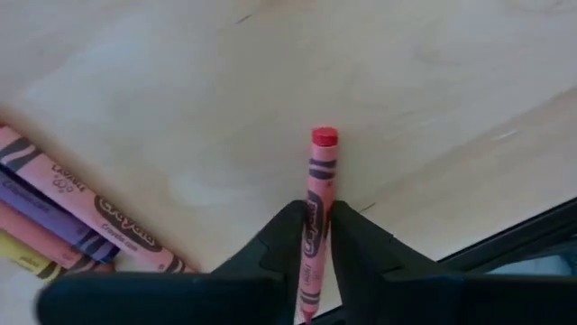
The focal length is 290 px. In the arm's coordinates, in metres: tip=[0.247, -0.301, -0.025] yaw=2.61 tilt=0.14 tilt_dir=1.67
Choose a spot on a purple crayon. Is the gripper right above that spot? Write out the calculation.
Purple crayon: at (21, 195)
Where the gripper would land: (317, 215)
Error right in the image ≈ -0.089 m
Error up in the image ≈ 0.021 m
Image right, in the arm's axes = (cos(yaw), sin(yaw)) = (cos(2.61), sin(2.61)) = (-0.862, 0.507)
Image up, in the arm's axes = (-sin(yaw), cos(yaw)) = (-0.507, -0.862)
Move = error right · image right + error up · image up = -0.089 · (-0.862, 0.507) + 0.021 · (-0.507, -0.862) = (0.066, -0.063) m
New position = tip + move = (0.247, -0.301) + (0.066, -0.063) = (0.313, -0.364) m
Length of the move = √(0.066² + (-0.063)²) = 0.091 m
Lined up (within 0.02 m)? 0.091 ≥ 0.02, so no
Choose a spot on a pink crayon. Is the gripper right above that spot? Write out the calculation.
Pink crayon: at (325, 134)
Where the gripper would land: (317, 215)
Error right in the image ≈ -0.001 m
Error up in the image ≈ 0.038 m
Image right, in the arm's axes = (cos(yaw), sin(yaw)) = (cos(2.61), sin(2.61)) = (-0.862, 0.507)
Image up, in the arm's axes = (-sin(yaw), cos(yaw)) = (-0.507, -0.862)
Move = error right · image right + error up · image up = -0.001 · (-0.862, 0.507) + 0.038 · (-0.507, -0.862) = (-0.018, -0.033) m
New position = tip + move = (0.247, -0.301) + (-0.018, -0.033) = (0.229, -0.334) m
Length of the move = √((-0.018)² + (-0.033)²) = 0.038 m
Lined up (within 0.02 m)? 0.038 ≥ 0.02, so no
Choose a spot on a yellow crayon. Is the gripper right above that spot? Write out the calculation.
Yellow crayon: at (24, 256)
Where the gripper would land: (317, 215)
Error right in the image ≈ -0.094 m
Error up in the image ≈ 0.000 m
Image right, in the arm's axes = (cos(yaw), sin(yaw)) = (cos(2.61), sin(2.61)) = (-0.862, 0.507)
Image up, in the arm's axes = (-sin(yaw), cos(yaw)) = (-0.507, -0.862)
Move = error right · image right + error up · image up = -0.094 · (-0.862, 0.507) + 0.000 · (-0.507, -0.862) = (0.081, -0.048) m
New position = tip + move = (0.247, -0.301) + (0.081, -0.048) = (0.328, -0.349) m
Length of the move = √(0.081² + (-0.048)²) = 0.094 m
Lined up (within 0.02 m)? 0.094 ≥ 0.02, so no
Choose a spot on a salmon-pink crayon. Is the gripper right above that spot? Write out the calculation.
Salmon-pink crayon: at (29, 162)
Where the gripper would land: (317, 215)
Error right in the image ≈ -0.083 m
Error up in the image ≈ 0.031 m
Image right, in the arm's axes = (cos(yaw), sin(yaw)) = (cos(2.61), sin(2.61)) = (-0.862, 0.507)
Image up, in the arm's axes = (-sin(yaw), cos(yaw)) = (-0.507, -0.862)
Move = error right · image right + error up · image up = -0.083 · (-0.862, 0.507) + 0.031 · (-0.507, -0.862) = (0.056, -0.069) m
New position = tip + move = (0.247, -0.301) + (0.056, -0.069) = (0.303, -0.370) m
Length of the move = √(0.056² + (-0.069)²) = 0.089 m
Lined up (within 0.02 m)? 0.089 ≥ 0.02, so no
